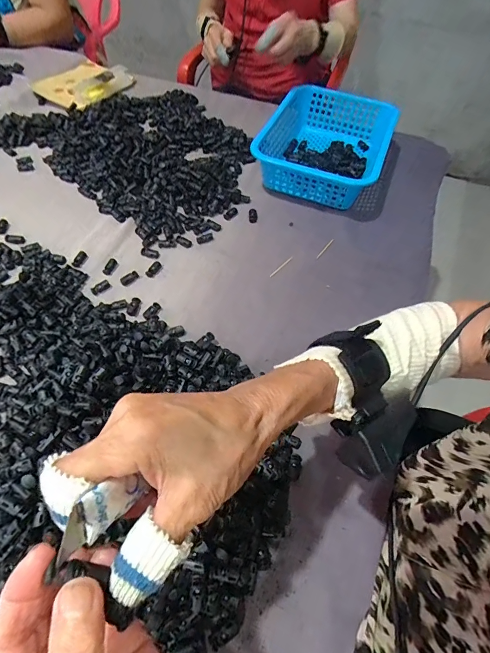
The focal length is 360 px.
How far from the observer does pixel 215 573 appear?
325 mm

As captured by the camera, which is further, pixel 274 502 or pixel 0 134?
pixel 0 134

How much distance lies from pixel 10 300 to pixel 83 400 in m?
0.19

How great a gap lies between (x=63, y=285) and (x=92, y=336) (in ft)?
0.41

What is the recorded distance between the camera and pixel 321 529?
373mm

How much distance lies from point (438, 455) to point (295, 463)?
14.5cm

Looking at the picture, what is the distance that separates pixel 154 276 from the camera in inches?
21.78

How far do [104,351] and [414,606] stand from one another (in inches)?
15.33

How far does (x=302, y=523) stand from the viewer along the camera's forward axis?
37.4 cm

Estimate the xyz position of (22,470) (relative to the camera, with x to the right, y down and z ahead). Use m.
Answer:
(-0.207, 0.135, 0.340)

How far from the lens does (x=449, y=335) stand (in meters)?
0.30

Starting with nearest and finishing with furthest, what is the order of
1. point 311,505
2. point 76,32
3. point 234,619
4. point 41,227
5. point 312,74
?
point 234,619, point 311,505, point 41,227, point 312,74, point 76,32

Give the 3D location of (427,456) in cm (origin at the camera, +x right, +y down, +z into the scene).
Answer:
(17.7, 12.6, 35.4)

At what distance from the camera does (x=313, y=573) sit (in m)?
0.35

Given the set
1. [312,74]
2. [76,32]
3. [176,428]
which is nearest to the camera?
[176,428]

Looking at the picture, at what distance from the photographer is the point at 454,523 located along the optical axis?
1.013ft

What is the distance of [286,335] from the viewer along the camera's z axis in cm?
50.7

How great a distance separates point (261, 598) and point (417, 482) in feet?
0.64

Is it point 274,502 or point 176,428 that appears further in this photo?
point 274,502

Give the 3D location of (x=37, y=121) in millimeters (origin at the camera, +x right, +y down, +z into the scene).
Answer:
(-438, -432, 768)

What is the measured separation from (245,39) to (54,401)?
103.1 cm

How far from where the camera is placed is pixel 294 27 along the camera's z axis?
64.0cm

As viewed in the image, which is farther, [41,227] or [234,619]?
[41,227]
